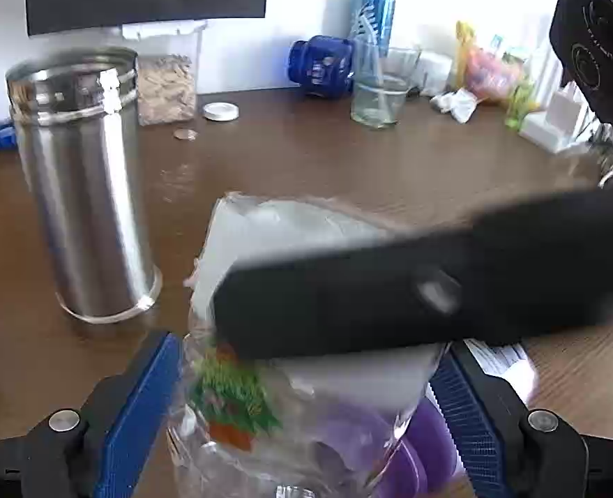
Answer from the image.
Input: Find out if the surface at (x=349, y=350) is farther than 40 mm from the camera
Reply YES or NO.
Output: YES
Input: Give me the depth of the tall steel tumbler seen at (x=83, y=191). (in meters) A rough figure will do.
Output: ~0.17 m
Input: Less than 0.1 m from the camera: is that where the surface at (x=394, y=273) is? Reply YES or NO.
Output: YES
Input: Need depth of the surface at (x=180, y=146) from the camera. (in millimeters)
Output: ~419 mm
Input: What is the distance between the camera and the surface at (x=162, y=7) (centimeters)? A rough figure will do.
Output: ~35 cm
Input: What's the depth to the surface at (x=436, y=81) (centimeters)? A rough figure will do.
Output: ~64 cm
